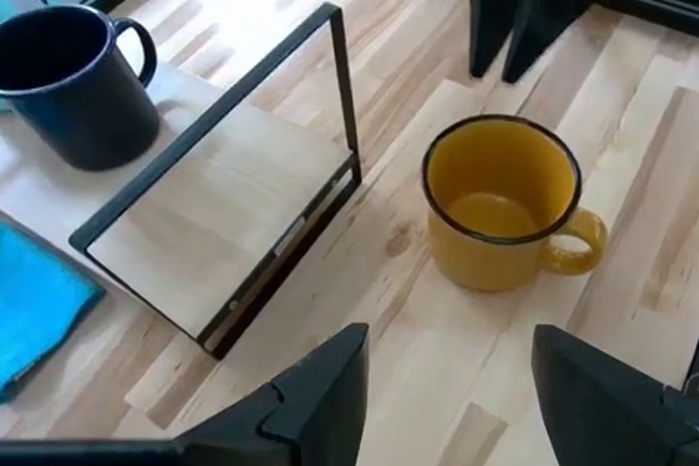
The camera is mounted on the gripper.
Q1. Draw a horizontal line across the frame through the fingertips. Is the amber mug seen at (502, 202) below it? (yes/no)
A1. No

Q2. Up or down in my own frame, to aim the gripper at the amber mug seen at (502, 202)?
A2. Down

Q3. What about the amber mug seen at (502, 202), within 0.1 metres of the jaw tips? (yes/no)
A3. No

